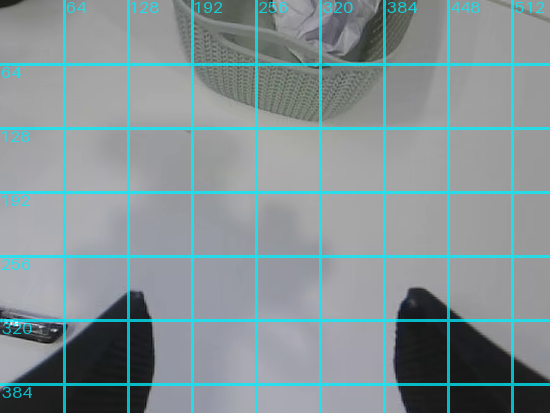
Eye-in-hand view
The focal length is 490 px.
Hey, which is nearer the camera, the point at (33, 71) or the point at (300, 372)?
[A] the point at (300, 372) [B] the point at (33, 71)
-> A
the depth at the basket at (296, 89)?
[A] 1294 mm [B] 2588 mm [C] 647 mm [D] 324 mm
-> D
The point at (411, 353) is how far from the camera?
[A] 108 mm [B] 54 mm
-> A
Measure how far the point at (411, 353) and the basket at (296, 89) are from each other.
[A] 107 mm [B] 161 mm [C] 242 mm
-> C
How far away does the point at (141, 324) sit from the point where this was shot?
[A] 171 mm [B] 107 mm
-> B
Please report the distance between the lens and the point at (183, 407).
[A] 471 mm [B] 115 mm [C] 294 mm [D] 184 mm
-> C
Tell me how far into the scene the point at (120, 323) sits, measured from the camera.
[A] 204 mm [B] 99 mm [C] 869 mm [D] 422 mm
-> B
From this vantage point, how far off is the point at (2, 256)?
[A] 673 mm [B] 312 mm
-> B
